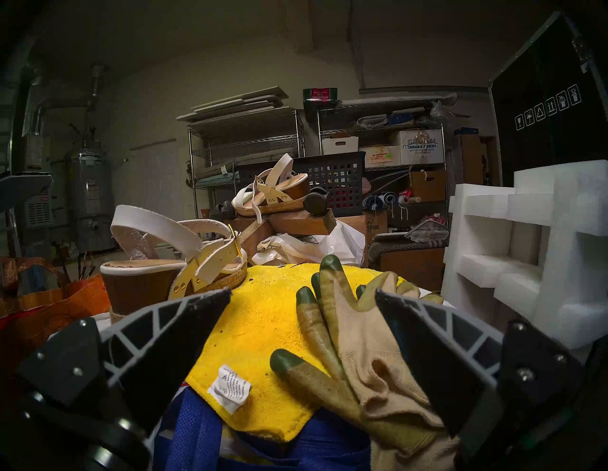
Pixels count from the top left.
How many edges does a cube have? Twelve edges
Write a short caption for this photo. Gripper over items in a cluttered garage
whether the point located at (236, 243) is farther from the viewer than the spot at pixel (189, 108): nope
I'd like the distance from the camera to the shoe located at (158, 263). It's 18.8 cm away.
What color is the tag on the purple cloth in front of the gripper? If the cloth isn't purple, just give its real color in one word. Yellow
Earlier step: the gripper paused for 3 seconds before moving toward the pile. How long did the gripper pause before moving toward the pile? It paused for 3 seconds.
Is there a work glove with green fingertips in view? Yes, there is.
